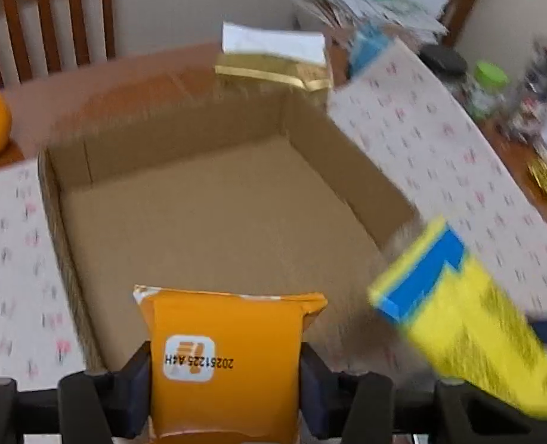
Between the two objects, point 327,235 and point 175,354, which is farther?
point 327,235

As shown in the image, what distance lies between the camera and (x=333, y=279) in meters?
0.35

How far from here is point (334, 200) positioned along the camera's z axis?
416mm

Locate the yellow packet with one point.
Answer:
[472,323]

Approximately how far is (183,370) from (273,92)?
1.152ft

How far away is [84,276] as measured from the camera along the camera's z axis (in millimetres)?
322

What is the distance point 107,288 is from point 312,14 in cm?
119.7

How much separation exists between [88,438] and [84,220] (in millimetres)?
323

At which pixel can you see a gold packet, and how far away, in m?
[275, 70], 0.477 m

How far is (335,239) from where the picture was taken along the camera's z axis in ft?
1.26

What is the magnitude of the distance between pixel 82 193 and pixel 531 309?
445 mm

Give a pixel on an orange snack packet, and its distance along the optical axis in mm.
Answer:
[227, 353], 132 mm

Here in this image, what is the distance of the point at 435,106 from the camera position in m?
0.54

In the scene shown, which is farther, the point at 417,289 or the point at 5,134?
the point at 5,134

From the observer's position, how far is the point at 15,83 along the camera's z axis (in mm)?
1023

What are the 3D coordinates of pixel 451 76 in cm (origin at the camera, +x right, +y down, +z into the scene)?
(23.8, -19.3, 53.3)

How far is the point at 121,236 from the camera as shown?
13.98 inches

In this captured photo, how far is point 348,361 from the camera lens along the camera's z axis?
0.31 meters

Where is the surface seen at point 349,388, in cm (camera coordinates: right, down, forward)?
(2.0, 4.2, 10.7)
